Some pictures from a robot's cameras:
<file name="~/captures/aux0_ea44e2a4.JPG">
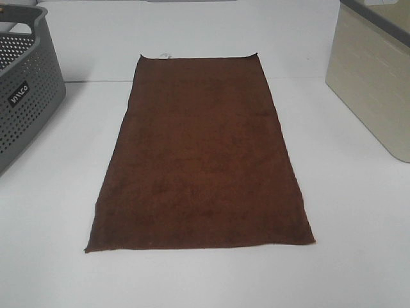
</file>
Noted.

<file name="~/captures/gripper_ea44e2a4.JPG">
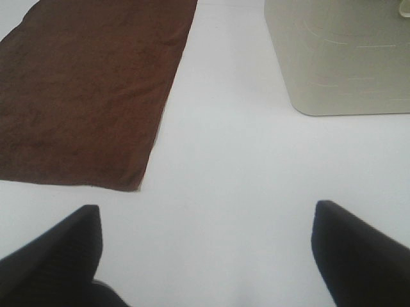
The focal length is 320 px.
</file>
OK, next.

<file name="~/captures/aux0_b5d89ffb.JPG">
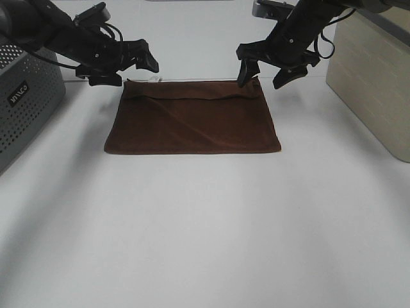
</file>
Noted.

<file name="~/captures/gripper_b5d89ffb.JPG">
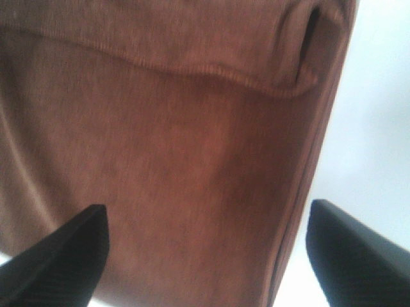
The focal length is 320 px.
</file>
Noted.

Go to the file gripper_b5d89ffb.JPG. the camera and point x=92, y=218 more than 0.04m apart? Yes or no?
Yes
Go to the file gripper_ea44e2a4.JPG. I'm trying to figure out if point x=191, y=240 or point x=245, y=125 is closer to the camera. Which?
That would be point x=191, y=240.
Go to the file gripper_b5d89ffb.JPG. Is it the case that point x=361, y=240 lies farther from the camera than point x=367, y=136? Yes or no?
No
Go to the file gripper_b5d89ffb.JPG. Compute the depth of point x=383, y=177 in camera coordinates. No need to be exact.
Close to 0.19m.
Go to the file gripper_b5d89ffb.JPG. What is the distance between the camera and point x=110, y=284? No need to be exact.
Approximately 0.22m.
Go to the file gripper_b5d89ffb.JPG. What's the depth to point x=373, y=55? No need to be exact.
The camera is 0.20m from point x=373, y=55.
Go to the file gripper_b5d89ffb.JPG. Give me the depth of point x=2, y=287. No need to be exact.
Approximately 0.07m.
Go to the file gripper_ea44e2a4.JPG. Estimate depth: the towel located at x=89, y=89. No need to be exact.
About 0.51m.
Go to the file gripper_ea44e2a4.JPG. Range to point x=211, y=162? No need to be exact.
Looks like 0.43m.
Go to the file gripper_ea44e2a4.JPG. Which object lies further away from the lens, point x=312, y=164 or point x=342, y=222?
The more distant is point x=312, y=164.
